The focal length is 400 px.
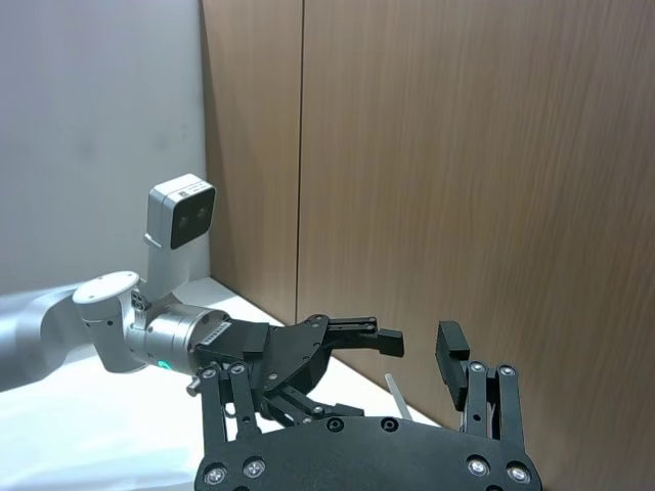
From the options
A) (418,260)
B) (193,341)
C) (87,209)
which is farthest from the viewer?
(87,209)

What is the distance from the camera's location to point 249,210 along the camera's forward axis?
872mm

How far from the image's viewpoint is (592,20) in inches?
14.43

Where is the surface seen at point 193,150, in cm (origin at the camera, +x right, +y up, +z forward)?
(-31.8, 22.3, 94.1)

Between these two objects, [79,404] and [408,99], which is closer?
[408,99]

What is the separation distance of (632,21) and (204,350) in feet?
1.482

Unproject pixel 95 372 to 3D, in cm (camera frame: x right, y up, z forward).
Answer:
(-39.0, -21.2, 66.5)

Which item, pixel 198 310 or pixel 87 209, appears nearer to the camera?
pixel 198 310

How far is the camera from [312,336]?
298mm

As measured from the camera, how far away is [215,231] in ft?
3.305

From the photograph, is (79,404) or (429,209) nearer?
(429,209)

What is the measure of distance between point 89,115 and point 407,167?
643 mm

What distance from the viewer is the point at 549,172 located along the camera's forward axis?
41.6 centimetres

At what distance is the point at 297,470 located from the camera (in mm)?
103

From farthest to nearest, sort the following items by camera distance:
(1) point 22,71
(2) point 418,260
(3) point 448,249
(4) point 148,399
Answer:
(1) point 22,71 → (4) point 148,399 → (2) point 418,260 → (3) point 448,249

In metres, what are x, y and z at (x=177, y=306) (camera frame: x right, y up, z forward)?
(-0.129, -0.052, 0.342)

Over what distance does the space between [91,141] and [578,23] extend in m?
0.831

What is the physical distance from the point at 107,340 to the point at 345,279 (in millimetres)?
402

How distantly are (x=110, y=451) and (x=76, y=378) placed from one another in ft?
0.619

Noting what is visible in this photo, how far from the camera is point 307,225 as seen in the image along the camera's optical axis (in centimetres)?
73.5

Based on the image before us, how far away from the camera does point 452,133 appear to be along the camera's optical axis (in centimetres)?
48.9

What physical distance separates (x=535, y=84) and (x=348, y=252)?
36.1 centimetres

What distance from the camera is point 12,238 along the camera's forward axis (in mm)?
771
